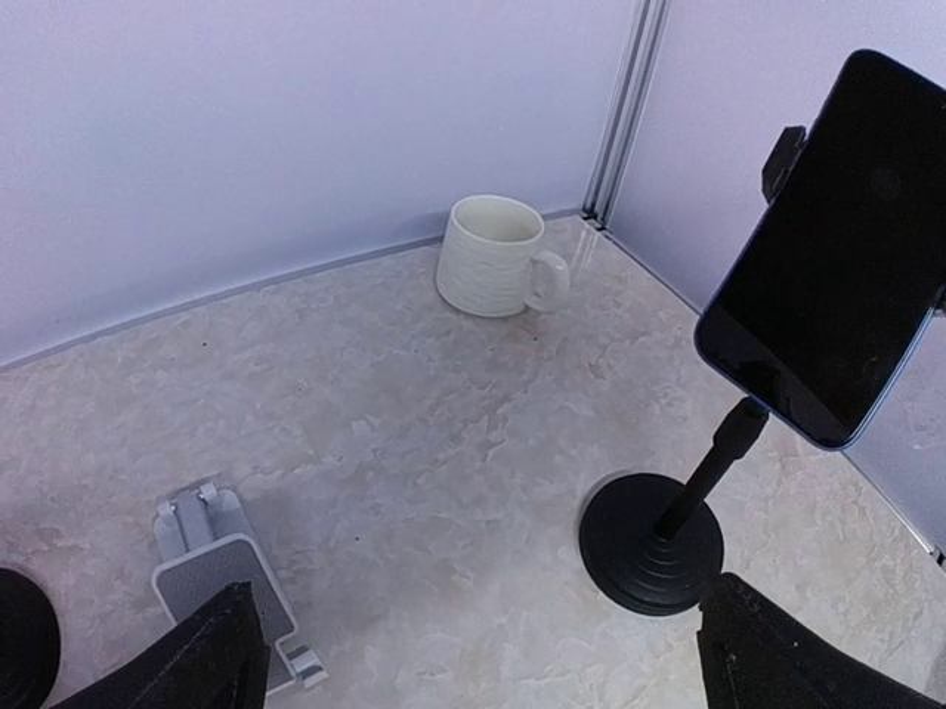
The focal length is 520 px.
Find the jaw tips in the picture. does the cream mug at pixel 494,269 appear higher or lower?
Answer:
Higher
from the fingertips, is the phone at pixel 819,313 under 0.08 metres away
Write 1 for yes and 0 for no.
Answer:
0
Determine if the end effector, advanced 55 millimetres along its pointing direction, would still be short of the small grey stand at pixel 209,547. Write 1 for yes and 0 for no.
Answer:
1
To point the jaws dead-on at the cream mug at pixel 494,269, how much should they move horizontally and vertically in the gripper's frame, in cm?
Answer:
Right 1.9 centimetres; down 4.8 centimetres
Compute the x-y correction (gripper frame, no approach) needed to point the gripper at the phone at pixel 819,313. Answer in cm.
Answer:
Right 11.3 centimetres; up 3.5 centimetres
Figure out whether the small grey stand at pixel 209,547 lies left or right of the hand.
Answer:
Left
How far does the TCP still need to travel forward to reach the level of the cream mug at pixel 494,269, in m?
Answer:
0.389 metres
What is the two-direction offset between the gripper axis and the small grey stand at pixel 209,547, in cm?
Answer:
Left 14.3 centimetres; down 11.2 centimetres
